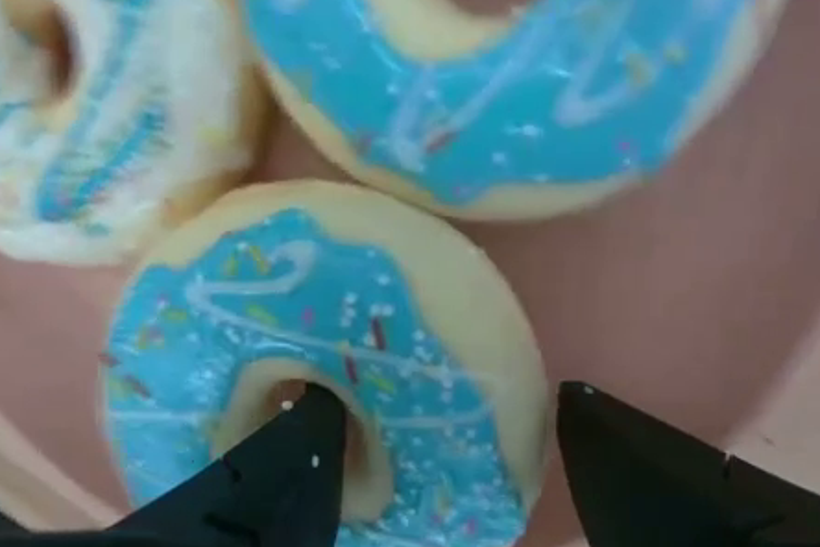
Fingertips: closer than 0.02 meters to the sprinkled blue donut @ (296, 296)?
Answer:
No
